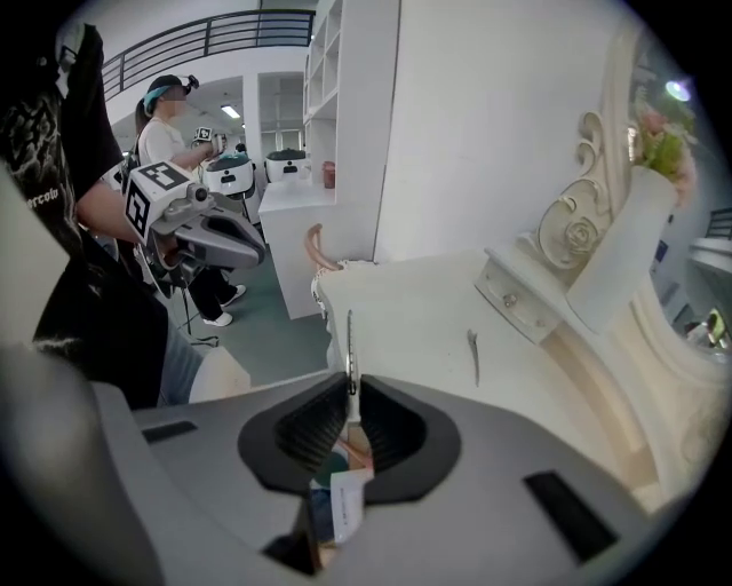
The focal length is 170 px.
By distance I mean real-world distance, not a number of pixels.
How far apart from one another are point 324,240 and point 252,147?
2068 millimetres

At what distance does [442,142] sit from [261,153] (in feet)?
7.660

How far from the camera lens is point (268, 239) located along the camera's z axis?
2.442ft

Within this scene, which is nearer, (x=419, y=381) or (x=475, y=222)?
(x=419, y=381)

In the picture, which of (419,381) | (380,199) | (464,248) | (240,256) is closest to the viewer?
(240,256)

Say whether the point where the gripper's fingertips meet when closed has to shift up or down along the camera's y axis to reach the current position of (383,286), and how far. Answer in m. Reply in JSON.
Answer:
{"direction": "up", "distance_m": 0.066}

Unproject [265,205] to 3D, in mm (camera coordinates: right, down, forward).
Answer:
(-456, -430, 729)

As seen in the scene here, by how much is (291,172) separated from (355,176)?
1.498 metres

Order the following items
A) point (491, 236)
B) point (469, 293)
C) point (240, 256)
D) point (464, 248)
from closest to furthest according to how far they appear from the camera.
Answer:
point (240, 256) < point (469, 293) < point (491, 236) < point (464, 248)

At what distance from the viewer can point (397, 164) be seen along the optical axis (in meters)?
0.645

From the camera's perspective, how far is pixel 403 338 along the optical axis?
0.235m

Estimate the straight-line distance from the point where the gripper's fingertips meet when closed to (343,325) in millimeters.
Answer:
139

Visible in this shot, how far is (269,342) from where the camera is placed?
1.010 m

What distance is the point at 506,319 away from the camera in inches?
10.37

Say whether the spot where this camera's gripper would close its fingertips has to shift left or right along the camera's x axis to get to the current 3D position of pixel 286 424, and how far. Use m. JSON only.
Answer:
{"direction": "left", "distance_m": 0.021}

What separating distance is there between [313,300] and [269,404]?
3.505 feet

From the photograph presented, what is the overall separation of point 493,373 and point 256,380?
1073 mm

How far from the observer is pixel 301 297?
104.5cm

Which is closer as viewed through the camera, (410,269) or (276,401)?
(276,401)

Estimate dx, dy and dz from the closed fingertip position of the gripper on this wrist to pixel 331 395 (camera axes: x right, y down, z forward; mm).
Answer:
(-10, 7, -15)

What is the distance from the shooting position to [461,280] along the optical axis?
346 mm

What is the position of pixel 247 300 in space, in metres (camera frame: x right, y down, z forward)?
(-0.896, 0.055, 1.242)

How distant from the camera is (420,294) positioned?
305 mm

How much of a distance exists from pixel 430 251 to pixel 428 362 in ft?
1.670

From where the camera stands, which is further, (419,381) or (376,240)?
(376,240)

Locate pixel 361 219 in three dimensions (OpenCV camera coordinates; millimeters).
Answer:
(12, -391, 866)

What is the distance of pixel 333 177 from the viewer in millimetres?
1023
